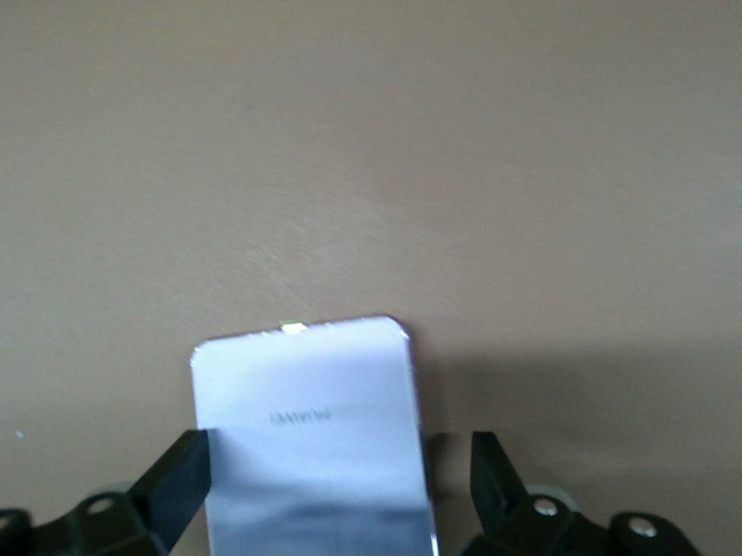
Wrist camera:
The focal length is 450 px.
How far should the hand move laterally to line up with the phone?
=> Left by 1.1 centimeters
Seen from my wrist camera, is the phone above or below my line, and how far?
=> Up by 1.9 centimeters
